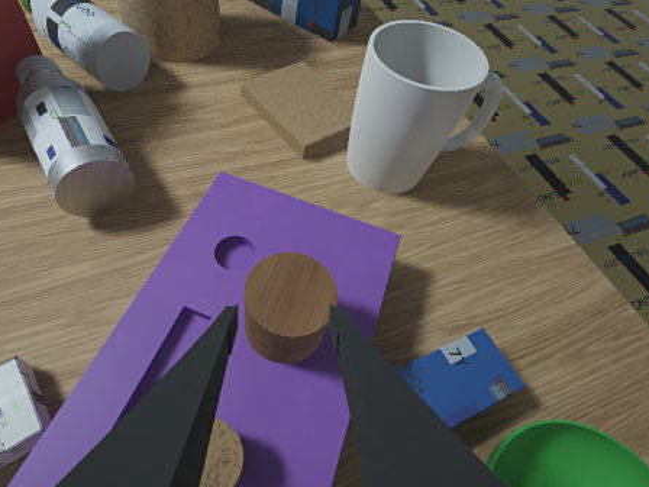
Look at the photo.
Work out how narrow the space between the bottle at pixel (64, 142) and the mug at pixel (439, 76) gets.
150 mm
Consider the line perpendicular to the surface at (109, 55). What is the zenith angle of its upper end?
90°
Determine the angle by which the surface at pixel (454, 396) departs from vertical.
90°
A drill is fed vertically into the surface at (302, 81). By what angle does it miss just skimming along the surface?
90°
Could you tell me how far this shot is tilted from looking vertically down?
35°
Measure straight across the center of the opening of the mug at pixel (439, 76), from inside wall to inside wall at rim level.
67 mm
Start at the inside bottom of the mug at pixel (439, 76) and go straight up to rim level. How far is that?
92 mm
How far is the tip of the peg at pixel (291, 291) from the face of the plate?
36 mm
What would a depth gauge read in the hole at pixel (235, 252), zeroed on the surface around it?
8 mm
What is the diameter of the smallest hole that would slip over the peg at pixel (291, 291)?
40 mm
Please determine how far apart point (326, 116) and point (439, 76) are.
87 mm
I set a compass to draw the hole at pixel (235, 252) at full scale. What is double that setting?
23 mm
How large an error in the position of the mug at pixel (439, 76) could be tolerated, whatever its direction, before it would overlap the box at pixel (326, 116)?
5 mm
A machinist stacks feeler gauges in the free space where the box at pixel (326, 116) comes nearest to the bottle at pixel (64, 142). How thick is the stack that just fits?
116 mm
